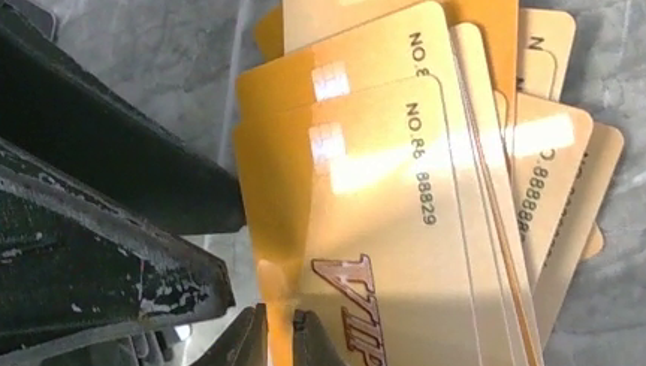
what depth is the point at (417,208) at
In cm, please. Approx. 13.5 cm.
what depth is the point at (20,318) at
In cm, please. Approx. 13.2 cm.
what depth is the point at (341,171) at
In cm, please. Approx. 14.3 cm.
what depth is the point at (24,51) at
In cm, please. Approx. 15.0 cm.
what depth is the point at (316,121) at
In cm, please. Approx. 14.5 cm.
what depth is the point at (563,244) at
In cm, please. Approx. 13.3 cm.
